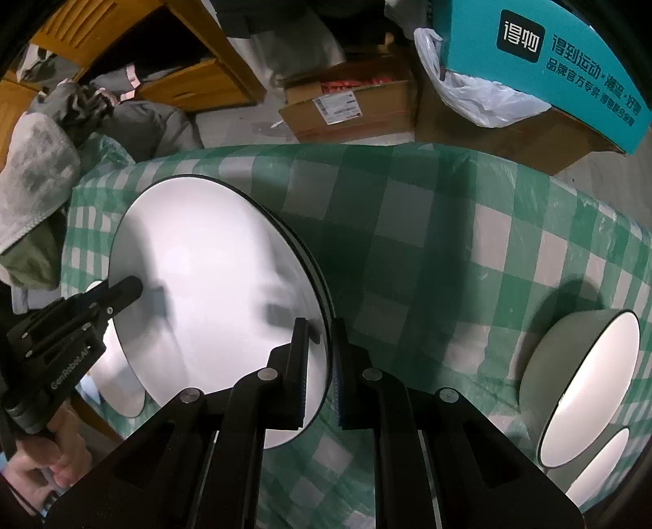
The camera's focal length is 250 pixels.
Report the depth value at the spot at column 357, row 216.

From where the picture was taken, the spot at column 357, row 216 is about 14.6cm away.

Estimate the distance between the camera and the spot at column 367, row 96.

The distance from the camera to the spot at column 367, row 96 comes out to 37.5cm.

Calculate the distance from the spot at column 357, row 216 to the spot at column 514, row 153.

The estimated distance from the spot at column 514, row 153 to the spot at column 357, row 216 is 37.3cm.

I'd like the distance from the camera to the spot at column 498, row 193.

The camera sees the spot at column 498, row 193 at a depth of 11.7cm.

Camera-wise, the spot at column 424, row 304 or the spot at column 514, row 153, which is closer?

Out of the spot at column 424, row 304 and the spot at column 514, row 153, closest to the camera is the spot at column 424, row 304.

